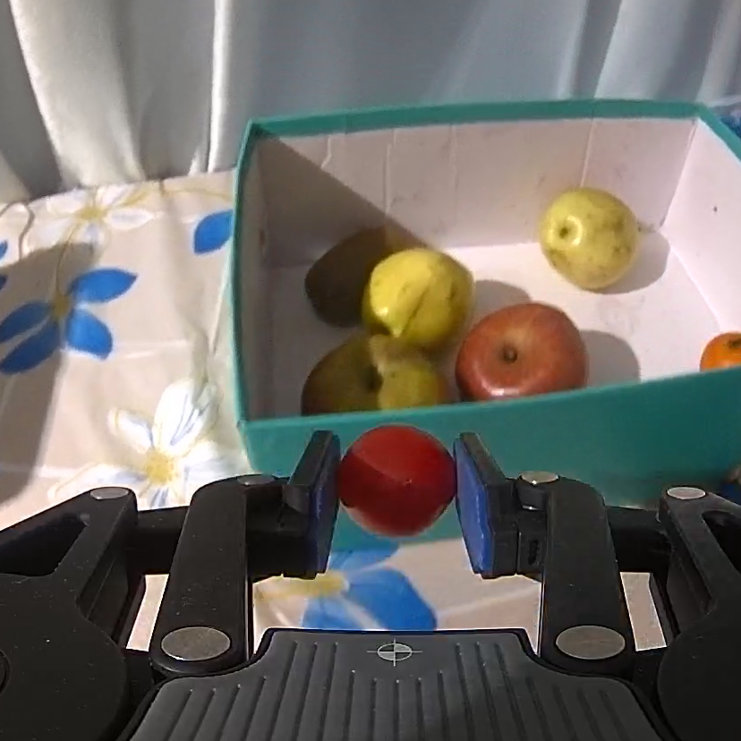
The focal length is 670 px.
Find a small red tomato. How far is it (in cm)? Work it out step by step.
Position in the image: (397, 473)
Edges: (355, 520), (435, 440)
Apparent size = √((435 − 355)² + (520 − 440)²) = 113 px
True size ≈ 2.3 cm
Distance from the camera = focal length × true size / apparent size = 670 × 2.3 / 113 = 13.6 cm
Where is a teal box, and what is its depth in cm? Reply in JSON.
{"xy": [730, 256], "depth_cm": 38.1}
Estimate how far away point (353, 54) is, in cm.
48.7
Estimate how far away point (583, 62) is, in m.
0.558
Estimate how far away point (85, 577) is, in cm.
7.0
